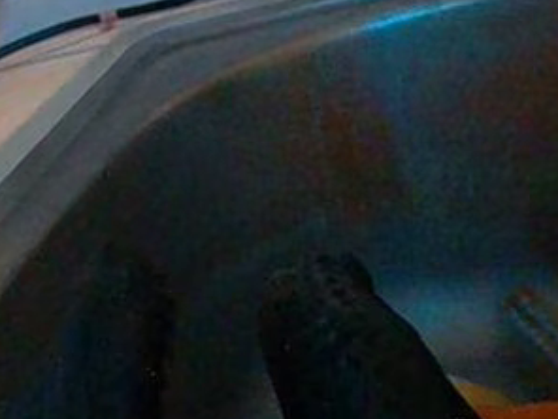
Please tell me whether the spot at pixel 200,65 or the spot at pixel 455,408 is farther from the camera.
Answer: The spot at pixel 200,65.
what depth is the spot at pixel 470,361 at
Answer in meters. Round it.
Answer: 0.36 meters.
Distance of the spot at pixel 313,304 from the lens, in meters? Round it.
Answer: 0.08 meters.
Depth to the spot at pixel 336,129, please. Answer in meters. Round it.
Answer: 0.33 meters.
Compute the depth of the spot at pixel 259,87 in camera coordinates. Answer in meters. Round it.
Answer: 0.32 meters.
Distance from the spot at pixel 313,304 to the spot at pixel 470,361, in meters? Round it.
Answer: 0.30 meters.
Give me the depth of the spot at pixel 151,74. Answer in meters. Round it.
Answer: 0.34 meters.
